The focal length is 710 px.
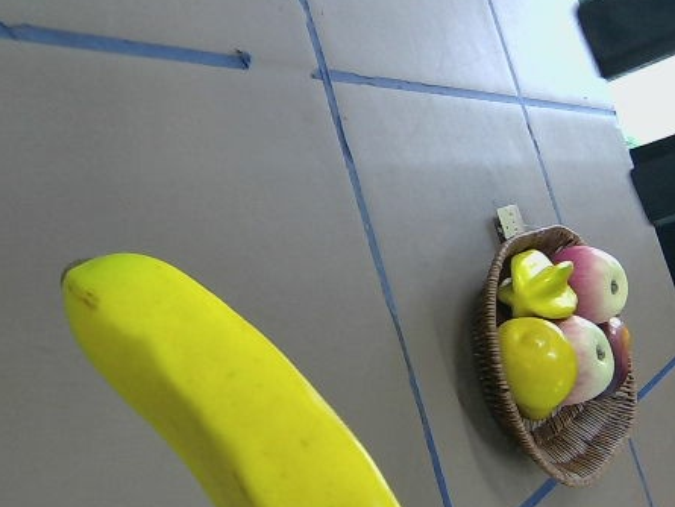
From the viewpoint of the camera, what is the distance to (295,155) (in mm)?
515

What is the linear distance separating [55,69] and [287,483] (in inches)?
12.16

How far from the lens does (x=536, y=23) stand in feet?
3.347

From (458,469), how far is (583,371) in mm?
141

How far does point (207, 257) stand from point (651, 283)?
873mm

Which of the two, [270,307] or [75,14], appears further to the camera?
[270,307]

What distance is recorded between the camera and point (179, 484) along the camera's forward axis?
37.1cm

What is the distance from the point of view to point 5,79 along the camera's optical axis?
351 mm

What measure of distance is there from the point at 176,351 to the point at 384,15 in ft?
1.878

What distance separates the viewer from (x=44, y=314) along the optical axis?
0.337 m

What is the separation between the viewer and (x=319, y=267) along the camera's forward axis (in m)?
0.503

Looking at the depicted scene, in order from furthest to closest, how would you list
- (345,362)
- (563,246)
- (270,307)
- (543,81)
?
(543,81), (563,246), (345,362), (270,307)

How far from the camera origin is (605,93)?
120.1 centimetres

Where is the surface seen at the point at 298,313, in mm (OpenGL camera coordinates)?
(-27, -40, -474)

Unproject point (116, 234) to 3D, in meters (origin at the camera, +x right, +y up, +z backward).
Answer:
(-0.120, 0.010, -0.379)

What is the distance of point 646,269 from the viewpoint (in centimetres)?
109.5

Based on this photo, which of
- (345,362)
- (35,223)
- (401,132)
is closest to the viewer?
(35,223)

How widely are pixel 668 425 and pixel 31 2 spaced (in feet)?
3.068

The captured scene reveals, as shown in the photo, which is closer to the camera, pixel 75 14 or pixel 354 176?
pixel 75 14

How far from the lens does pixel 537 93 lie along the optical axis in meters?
0.939

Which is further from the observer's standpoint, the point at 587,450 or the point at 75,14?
the point at 587,450

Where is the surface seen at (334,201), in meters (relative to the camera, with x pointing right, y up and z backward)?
(-0.002, 0.040, -0.538)

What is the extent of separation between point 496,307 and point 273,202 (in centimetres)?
26.6
